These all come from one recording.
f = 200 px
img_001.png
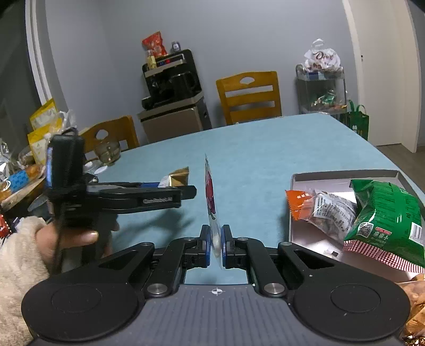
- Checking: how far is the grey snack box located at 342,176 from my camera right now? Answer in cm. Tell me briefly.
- 26.0 centimeters, roughly.
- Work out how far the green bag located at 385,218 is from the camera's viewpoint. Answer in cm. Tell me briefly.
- Roughly 12.5 centimeters.
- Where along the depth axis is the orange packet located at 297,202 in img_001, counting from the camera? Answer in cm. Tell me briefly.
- Looks like 22.5 centimeters.
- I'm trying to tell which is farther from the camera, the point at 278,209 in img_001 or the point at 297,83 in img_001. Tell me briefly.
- The point at 297,83 in img_001, by depth.
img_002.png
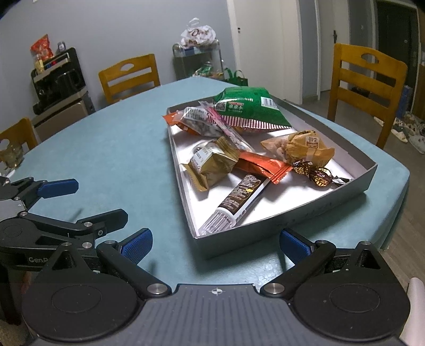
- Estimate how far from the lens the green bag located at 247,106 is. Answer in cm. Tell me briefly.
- 23.2 centimeters, roughly.
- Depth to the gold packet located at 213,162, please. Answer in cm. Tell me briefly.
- About 20.3 centimeters.
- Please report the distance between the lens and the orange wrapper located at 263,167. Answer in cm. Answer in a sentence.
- The orange wrapper located at 263,167 sits about 18.9 centimeters away.
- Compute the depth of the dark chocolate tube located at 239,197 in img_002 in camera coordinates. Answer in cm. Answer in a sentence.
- It's roughly 16.9 centimeters from the lens.
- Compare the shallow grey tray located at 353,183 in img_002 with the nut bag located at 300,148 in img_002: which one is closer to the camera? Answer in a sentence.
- That's the shallow grey tray.
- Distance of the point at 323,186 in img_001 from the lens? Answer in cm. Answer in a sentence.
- That's 26.8 centimeters.
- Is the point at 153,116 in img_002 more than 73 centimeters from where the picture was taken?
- no
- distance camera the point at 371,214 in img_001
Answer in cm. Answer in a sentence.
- I'd say 13.5 centimeters.
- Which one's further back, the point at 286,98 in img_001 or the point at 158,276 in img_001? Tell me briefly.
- The point at 286,98 in img_001.
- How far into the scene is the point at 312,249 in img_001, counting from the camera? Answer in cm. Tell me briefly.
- 20.4 centimeters, roughly.
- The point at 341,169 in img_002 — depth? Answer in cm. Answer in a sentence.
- It's roughly 19.6 centimeters from the lens.
